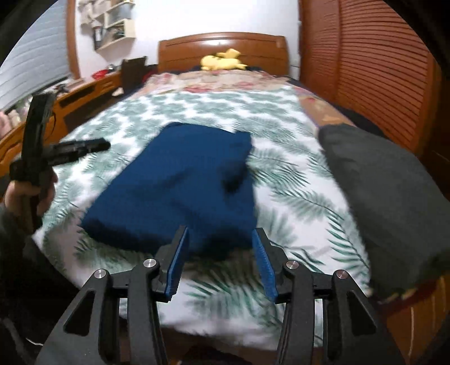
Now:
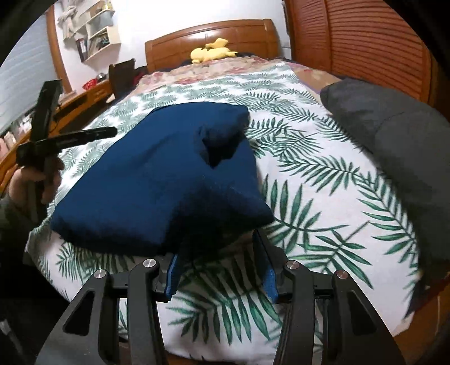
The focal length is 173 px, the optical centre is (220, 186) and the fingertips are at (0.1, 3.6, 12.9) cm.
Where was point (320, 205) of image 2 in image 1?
[296, 230]
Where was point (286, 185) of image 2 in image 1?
[273, 211]
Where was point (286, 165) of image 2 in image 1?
[276, 195]
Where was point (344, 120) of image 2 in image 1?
[332, 161]
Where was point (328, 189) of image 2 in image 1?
[305, 218]
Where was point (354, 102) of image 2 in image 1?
[344, 148]
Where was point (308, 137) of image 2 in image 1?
[299, 171]
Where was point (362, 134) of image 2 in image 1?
[344, 179]
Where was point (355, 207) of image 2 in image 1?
[322, 235]
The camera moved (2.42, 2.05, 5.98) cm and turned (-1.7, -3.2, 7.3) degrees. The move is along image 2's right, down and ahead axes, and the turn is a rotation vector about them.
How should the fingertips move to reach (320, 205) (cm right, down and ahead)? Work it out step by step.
Same point in image 1: (296, 230)
Lens distortion: too large to triangulate
Depth ≈ 14.4 cm
Right of the camera ≈ 9.5 cm
Down from the camera ≈ 1.8 cm
Offset = (right, down, depth) - fingertips = (9.5, 1.8, 14.4) - (0.1, 3.6, 12.9) = (9.4, -1.8, 1.5) cm
Would closing now pinch that exact spot? no
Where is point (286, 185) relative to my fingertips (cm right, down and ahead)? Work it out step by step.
Same point in image 1: (273, 211)
Lens distortion: too large to triangulate
Depth ≈ 17.4 cm
Right of the camera ≈ 7.0 cm
Down from the camera ≈ -0.1 cm
Offset = (right, down, depth) - fingertips = (7.0, -0.1, 17.4) - (0.1, 3.6, 12.9) = (6.9, -3.7, 4.5) cm
Would closing now pinch that exact spot? no
